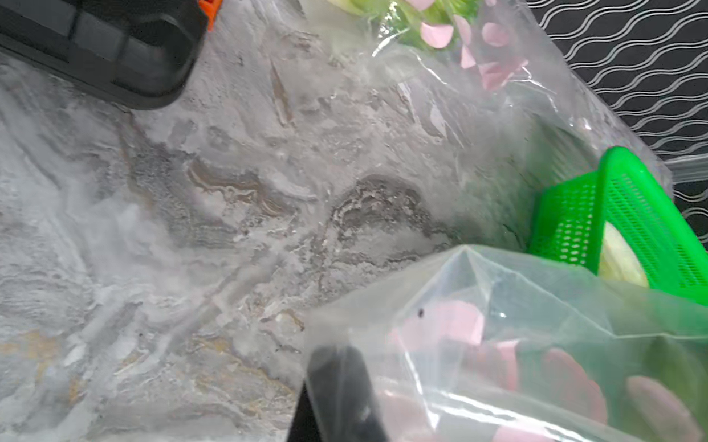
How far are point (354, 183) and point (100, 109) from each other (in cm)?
19.6

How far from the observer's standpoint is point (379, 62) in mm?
364

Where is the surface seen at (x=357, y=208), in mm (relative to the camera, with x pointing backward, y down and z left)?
(-338, -13, -3)

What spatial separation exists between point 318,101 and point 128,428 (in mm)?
245

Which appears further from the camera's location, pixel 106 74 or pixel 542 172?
pixel 542 172

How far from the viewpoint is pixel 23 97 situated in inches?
8.09

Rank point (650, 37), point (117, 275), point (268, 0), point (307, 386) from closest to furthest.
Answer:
point (307, 386) → point (117, 275) → point (268, 0) → point (650, 37)

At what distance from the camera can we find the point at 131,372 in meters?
0.236

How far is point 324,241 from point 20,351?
192 mm

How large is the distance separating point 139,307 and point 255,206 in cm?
9.3

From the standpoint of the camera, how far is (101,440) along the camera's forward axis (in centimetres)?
22.7

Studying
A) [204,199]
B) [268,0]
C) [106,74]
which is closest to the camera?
[106,74]

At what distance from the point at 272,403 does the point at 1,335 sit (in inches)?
6.38

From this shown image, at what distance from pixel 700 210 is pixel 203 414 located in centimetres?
97.7

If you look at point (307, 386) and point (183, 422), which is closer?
point (307, 386)

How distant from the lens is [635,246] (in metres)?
0.558

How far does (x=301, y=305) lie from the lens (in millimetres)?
304

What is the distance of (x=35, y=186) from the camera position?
209 millimetres

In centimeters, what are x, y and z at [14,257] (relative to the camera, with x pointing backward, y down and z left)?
(-20.4, 1.7, 18.2)

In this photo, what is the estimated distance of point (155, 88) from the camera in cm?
19.2

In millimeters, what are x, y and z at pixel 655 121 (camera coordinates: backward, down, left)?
(-728, -182, -574)

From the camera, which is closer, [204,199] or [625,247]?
[204,199]

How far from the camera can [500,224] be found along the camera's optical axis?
0.456 meters
